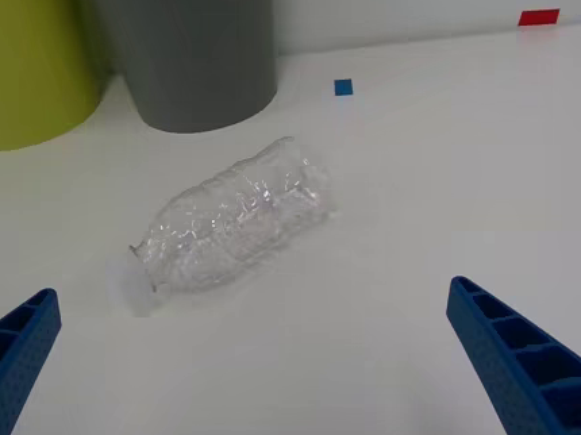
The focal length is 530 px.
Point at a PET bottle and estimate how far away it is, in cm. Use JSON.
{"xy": [237, 219], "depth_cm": 36.9}
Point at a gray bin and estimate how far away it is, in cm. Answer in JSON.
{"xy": [189, 10], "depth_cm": 46.0}
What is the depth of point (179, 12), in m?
0.46
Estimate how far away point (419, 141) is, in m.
0.47
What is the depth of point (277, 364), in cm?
30.1
